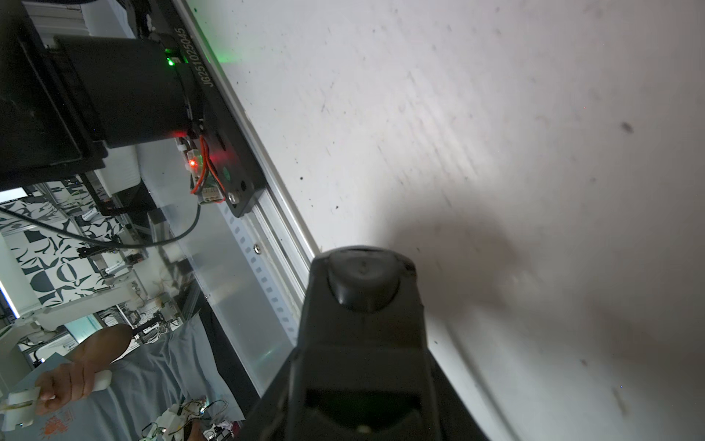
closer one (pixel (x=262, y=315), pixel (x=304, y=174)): pixel (x=304, y=174)
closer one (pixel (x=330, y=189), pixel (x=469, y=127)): pixel (x=469, y=127)
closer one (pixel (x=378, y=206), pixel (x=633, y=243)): pixel (x=633, y=243)
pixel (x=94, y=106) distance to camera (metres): 0.15
